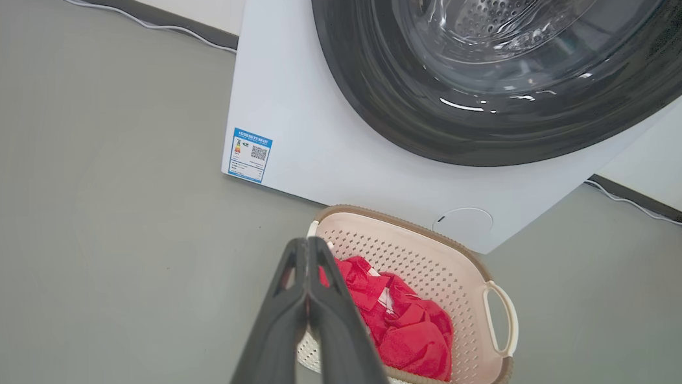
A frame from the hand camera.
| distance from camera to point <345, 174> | 61.2 centimeters |
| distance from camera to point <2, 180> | 44.3 centimeters |
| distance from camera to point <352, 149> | 57.6 centimeters |
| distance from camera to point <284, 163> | 60.3 centimeters |
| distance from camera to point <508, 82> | 48.6 centimeters |
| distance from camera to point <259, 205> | 63.7 centimeters |
